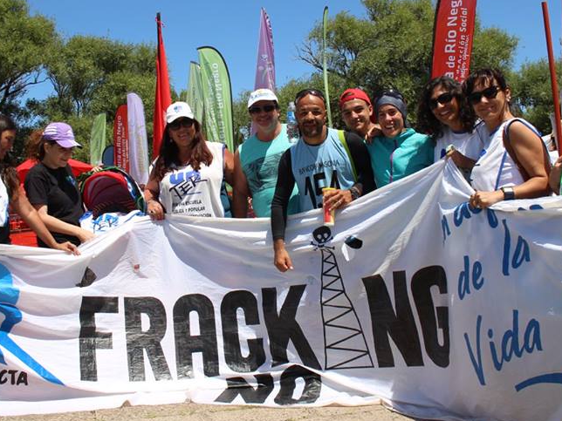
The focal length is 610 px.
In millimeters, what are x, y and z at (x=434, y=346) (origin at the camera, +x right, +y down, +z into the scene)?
(934, 829, 3723)

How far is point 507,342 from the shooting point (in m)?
3.12

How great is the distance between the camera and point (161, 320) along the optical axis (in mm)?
4243

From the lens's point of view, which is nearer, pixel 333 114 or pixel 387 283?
pixel 387 283

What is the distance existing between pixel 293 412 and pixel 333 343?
0.54 meters

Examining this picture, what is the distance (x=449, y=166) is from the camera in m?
3.61

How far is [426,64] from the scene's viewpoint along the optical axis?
96.8ft

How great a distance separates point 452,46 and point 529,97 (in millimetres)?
29688

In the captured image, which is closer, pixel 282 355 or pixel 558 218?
pixel 558 218

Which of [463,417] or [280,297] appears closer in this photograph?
[463,417]

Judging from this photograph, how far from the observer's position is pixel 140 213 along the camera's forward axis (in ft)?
16.2

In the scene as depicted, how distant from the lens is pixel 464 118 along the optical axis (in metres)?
3.77

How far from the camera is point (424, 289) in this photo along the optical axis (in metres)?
3.77

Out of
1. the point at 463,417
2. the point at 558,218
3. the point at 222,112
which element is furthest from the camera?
the point at 222,112

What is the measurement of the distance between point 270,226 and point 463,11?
15.0 feet

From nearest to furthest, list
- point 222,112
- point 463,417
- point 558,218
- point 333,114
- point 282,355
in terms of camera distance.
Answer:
point 558,218 < point 463,417 < point 282,355 < point 222,112 < point 333,114

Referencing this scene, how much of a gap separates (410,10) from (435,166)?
110 feet

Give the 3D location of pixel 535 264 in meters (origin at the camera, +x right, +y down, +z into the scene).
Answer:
(1.24, 0.26, 2.97)

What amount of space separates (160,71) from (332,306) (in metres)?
7.64

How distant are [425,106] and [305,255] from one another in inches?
49.8

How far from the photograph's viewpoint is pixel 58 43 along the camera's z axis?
32.4m

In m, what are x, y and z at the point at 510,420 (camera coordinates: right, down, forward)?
(1.18, 1.08, 3.15)

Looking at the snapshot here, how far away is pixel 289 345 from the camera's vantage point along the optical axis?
4.13 meters
